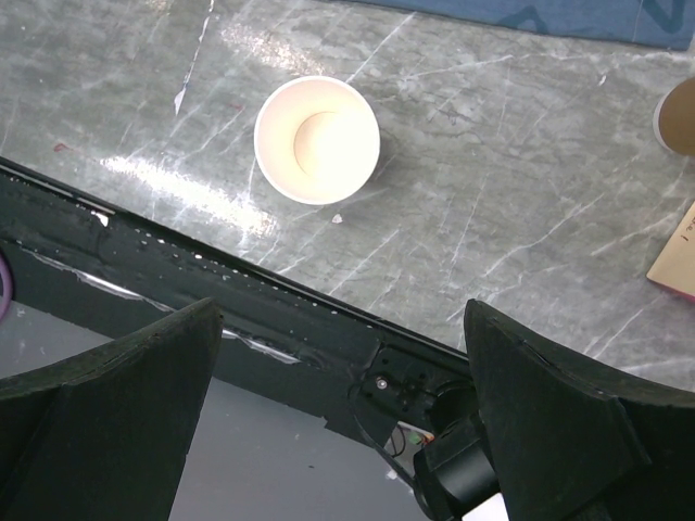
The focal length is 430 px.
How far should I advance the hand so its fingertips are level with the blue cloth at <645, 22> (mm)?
Roughly 302 mm.
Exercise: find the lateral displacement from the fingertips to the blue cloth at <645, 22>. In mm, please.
Right: 247 mm.
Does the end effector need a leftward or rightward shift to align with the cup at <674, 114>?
Right.
